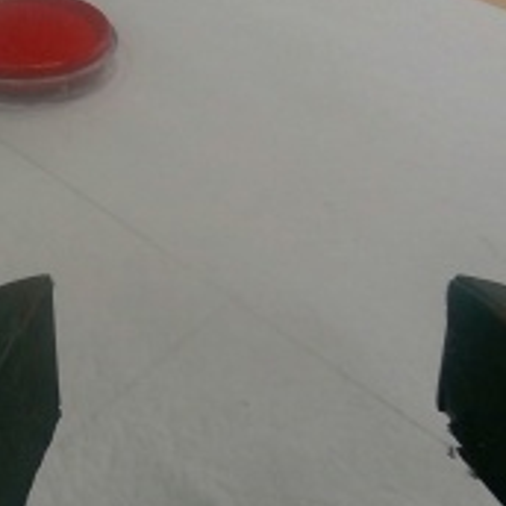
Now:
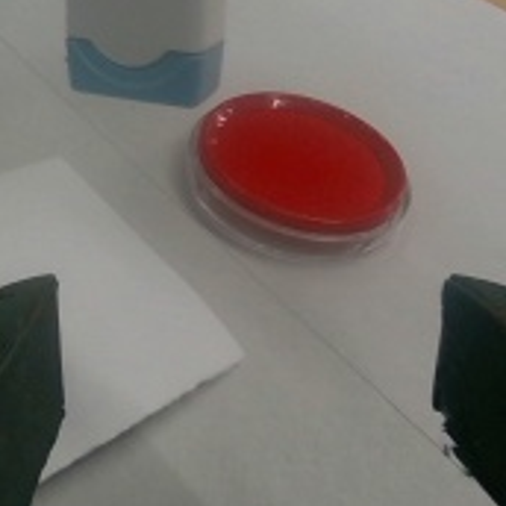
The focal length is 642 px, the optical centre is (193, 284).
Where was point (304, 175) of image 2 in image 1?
[18, 41]
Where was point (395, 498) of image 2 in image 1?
[58, 241]
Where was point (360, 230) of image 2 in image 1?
[59, 72]
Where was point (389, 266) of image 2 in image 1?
[98, 102]
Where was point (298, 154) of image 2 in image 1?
[18, 28]
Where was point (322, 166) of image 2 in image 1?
[36, 34]
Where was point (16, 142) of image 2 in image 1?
out of view
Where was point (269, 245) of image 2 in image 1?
out of view
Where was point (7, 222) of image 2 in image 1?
out of view
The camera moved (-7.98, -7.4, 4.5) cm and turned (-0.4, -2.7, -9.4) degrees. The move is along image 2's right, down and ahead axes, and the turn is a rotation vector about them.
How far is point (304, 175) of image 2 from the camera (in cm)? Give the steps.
Same point in image 1: (18, 41)
Lens distortion: small
Corrected for the turn = (18, 41) rotated by (0.4, 2.7, 9.4) degrees = (91, 16)
Parallax in x = 91 - 304 = -213 px
Pixels from centre = 91 - 193 = -102 px
Depth = (focal length · move right - pixels from centre · move ahead) / parallax = (642 · (-7.98) - (-102) · 4.5) / (-213) = (-5123.16 - (-459)) / (-213) = -4664.16 / (-213) = 21.9 cm
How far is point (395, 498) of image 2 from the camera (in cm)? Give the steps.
Same point in image 1: (58, 241)
Lens distortion: small
Corrected for the turn = (58, 241) rotated by (0.4, 2.7, 9.4) degrees = (98, 218)
Parallax in x = 98 - 395 = -297 px
Pixels from centre = 98 - 193 = -95 px
Depth = (focal length · move right - pixels from centre · move ahead) / parallax = (642 · (-7.98) - (-95) · 4.5) / (-297) = (-5123.16 - (-427.5)) / (-297) = -4695.66 / (-297) = 15.8 cm
